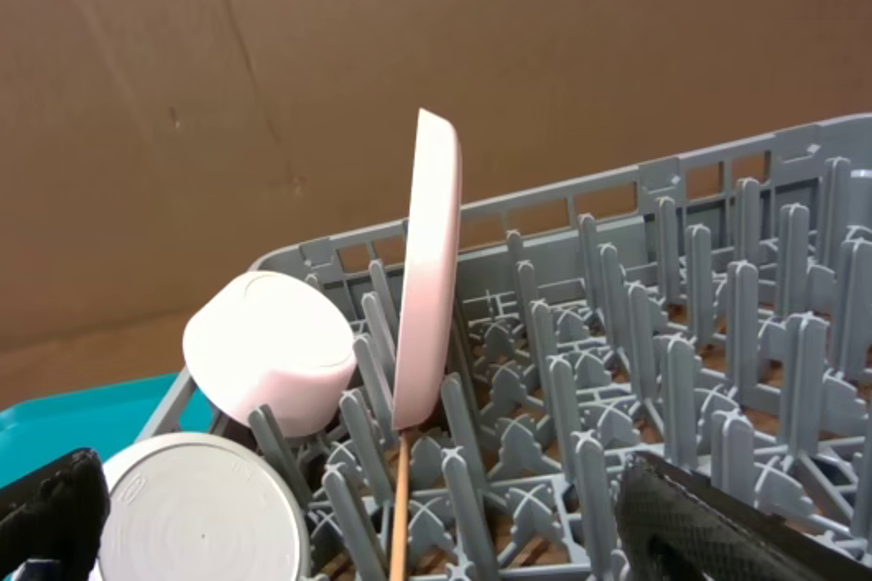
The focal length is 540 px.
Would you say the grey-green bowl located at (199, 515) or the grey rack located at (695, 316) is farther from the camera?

The grey rack.

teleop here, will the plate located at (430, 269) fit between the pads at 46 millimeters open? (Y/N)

Y.

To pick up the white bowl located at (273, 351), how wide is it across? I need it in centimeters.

11.2 centimeters.

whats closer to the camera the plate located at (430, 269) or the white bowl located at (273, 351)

The plate.

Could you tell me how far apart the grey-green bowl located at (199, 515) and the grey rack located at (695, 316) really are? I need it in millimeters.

334 millimeters.

